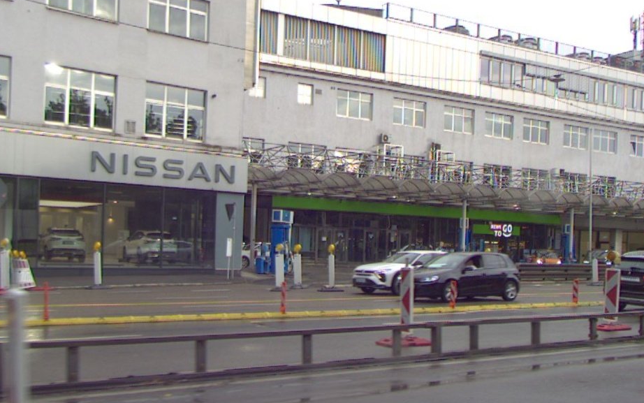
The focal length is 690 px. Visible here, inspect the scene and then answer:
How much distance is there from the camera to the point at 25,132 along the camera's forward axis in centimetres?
2541

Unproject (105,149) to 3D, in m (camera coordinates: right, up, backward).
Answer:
(-8.77, 2.00, -27.33)

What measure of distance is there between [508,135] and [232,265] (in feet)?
104

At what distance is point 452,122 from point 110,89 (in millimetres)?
31659

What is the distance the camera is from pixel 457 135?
53185mm

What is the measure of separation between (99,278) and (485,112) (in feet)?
126

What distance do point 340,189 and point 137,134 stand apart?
18.6m

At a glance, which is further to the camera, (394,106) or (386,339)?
(394,106)

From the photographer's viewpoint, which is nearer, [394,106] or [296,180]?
[296,180]

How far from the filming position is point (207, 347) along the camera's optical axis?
31.6 feet

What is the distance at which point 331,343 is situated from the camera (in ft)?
34.3

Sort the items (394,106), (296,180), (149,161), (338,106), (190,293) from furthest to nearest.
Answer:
(338,106), (394,106), (296,180), (149,161), (190,293)

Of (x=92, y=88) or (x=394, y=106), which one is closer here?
(x=92, y=88)

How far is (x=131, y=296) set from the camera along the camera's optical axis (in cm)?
1690

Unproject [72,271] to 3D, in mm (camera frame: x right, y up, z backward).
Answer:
(-9556, -2567, -25610)

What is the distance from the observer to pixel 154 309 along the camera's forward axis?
13260 millimetres

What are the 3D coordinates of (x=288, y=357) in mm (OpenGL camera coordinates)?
(-429, -1918, -8700)

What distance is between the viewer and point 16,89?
83.3 feet

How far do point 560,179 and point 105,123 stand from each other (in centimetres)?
3740

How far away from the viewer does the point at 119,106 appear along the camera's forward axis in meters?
28.0

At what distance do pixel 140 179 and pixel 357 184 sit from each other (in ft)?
49.0

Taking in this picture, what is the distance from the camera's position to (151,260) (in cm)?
2866

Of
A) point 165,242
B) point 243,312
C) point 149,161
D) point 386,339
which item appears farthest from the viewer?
point 165,242
